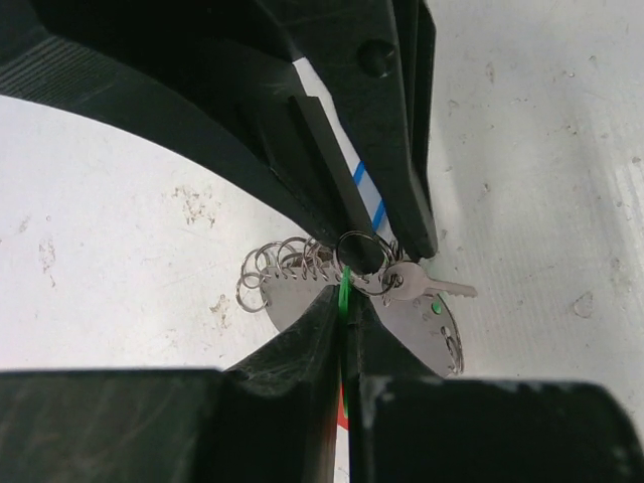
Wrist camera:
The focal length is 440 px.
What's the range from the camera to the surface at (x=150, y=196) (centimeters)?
The camera is 30.3 cm from the surface at (x=150, y=196).
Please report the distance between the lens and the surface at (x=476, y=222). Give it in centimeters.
About 21.5 cm from the camera.
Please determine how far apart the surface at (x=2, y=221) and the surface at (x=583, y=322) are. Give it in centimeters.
They're about 41.6 cm apart.
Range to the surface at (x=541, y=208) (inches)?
Roughly 7.9 in.
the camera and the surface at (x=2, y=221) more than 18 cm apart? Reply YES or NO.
YES.
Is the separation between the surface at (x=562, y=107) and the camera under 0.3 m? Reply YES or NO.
YES.
